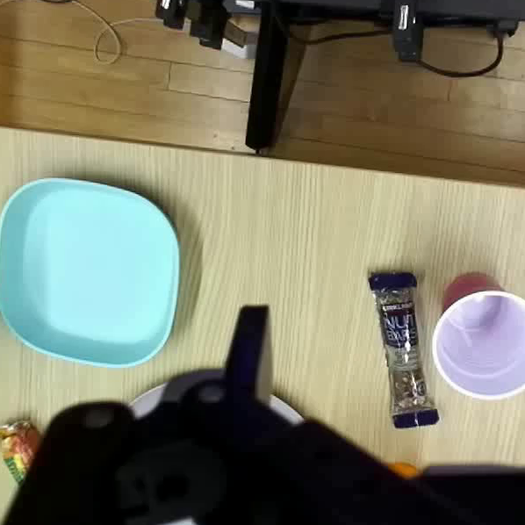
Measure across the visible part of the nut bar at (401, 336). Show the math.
True size ~ 16.3 cm
Endpoints: (391, 271), (416, 428)
Size in the image = sqrt((416 - 391)**2 + (428 - 271)**2) = 159 px
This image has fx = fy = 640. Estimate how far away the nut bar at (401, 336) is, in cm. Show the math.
Distance = focal length * true size / size in the image = 640 * 16.3 / 159 = 65.6 cm
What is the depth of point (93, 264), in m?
0.661
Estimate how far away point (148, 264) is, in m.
0.654
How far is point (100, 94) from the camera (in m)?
1.369
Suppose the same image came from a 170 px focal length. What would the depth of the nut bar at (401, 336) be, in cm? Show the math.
Distance = focal length * true size / size in the image = 170 * 16.3 / 159 = 17.4 cm
